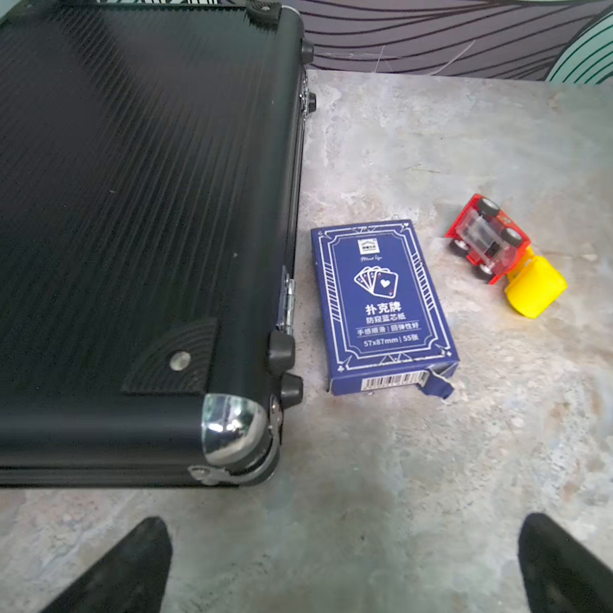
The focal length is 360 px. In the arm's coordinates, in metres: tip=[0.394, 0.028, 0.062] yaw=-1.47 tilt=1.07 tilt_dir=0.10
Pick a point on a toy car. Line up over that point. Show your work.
Toy car: pixel (486, 234)
Where the gripper would land: (344, 545)
Offset right in the picture ≈ 0.079 m
Offset up in the picture ≈ 0.140 m
Picture right, in the arm's axes = (cos(yaw), sin(yaw)) = (cos(-1.47), sin(-1.47)) = (0.101, -0.995)
Picture up, in the arm's axes = (-sin(yaw), cos(yaw)) = (0.995, 0.101)
Move = offset right · picture right + offset up · picture up = 0.079 · (0.101, -0.995) + 0.140 · (0.995, 0.101) = (0.147, -0.064) m
Goal = tip + move = (0.394, 0.028) + (0.147, -0.064) = (0.541, -0.036) m
Length of the move = √(0.147² + (-0.064)²) = 0.160 m
Lined up already (within 0.02 m)? 0.160 ≥ 0.02, so no
